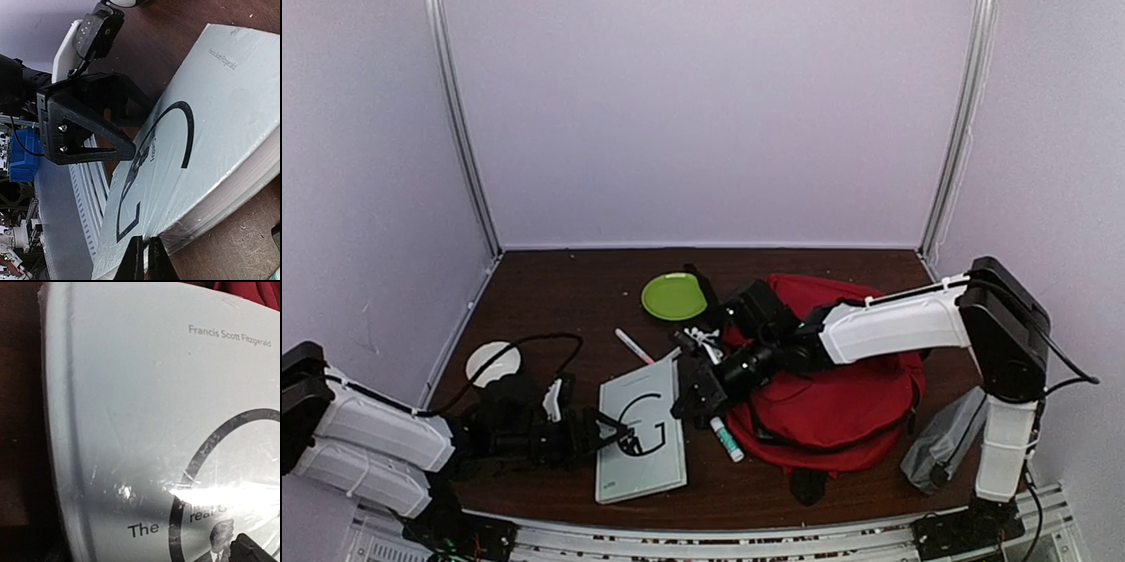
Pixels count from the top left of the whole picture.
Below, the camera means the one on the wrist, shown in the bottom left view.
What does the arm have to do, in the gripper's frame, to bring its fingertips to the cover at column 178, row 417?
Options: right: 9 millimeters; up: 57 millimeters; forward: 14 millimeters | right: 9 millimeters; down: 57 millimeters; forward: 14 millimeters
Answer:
right: 9 millimeters; up: 57 millimeters; forward: 14 millimeters
